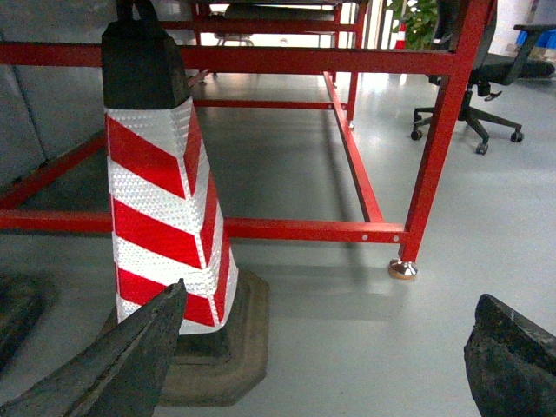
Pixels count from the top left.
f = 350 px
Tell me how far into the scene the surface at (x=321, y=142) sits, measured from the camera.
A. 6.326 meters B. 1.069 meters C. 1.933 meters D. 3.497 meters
C
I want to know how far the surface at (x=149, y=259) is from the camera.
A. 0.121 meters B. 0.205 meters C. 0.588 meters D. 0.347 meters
C
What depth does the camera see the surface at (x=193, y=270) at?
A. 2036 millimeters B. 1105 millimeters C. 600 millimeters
C
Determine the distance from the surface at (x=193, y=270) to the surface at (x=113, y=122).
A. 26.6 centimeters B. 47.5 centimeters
A
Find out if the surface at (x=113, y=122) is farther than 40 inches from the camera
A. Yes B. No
B
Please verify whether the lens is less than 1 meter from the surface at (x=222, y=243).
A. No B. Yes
B
